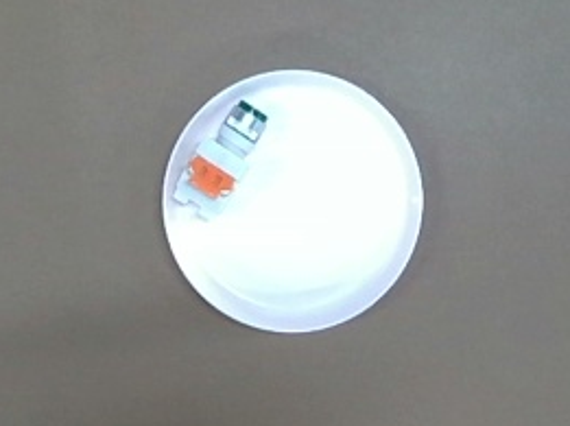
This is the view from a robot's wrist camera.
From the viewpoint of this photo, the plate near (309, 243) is 61.5 centimeters away.
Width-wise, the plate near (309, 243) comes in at 18.5 centimeters.
